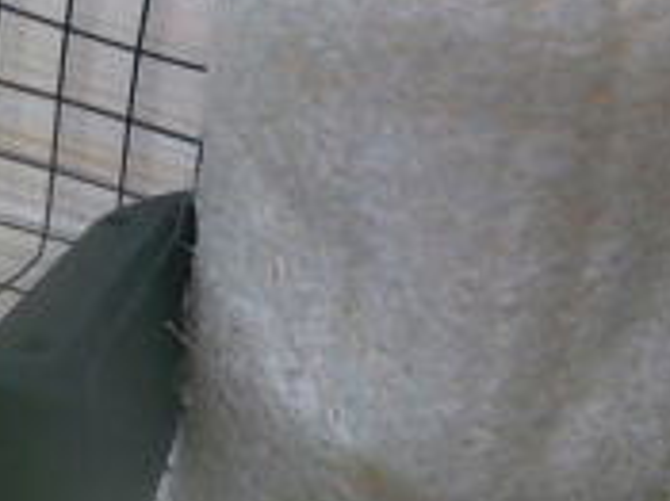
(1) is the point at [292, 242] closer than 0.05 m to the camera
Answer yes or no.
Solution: no
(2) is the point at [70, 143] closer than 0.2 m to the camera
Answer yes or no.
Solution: yes
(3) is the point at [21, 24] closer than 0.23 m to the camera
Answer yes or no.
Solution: yes
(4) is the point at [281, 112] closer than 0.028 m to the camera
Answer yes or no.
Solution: no
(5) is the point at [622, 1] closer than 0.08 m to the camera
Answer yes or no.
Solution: yes
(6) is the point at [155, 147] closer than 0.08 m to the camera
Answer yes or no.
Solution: no
